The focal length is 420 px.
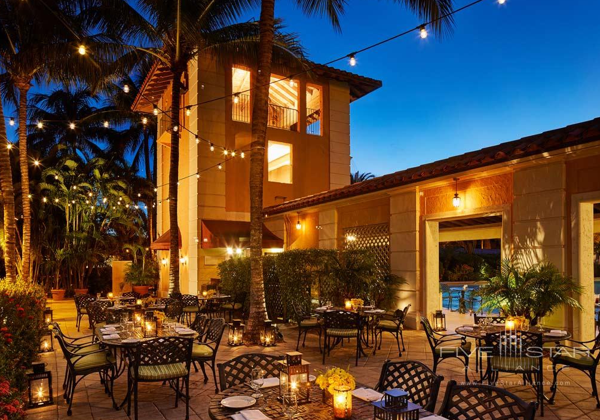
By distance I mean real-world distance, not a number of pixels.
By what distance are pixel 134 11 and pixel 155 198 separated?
1424cm

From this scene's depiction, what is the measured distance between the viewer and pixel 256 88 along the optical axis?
29.3 ft

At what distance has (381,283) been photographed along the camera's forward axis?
10.3 m

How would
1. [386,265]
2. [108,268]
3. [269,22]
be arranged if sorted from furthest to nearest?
[108,268] > [386,265] > [269,22]

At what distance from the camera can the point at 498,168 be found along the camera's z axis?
321 inches

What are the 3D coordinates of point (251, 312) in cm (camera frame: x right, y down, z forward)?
(-100, 212, 867)

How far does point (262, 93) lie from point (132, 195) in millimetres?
17811

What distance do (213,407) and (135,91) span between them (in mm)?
23691

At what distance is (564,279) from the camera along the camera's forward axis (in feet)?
22.0

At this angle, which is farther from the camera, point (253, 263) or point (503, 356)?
point (253, 263)

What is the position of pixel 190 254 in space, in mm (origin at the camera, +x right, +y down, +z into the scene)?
(-4147, 1672, 15895)

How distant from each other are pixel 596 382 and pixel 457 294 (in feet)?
34.9

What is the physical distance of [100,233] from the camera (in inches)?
805

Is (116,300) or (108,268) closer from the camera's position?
(116,300)

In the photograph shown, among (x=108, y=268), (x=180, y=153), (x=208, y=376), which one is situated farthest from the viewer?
(x=108, y=268)

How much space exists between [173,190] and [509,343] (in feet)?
31.3

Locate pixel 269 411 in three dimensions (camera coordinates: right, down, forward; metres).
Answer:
(-0.20, 1.33, 2.77)

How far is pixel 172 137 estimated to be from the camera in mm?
12292

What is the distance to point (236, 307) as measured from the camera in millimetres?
11474

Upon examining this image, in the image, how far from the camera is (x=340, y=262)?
10.4 metres

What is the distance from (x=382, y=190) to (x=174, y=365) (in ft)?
23.1

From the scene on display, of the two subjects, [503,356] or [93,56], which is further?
[93,56]

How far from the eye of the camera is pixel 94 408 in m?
5.11
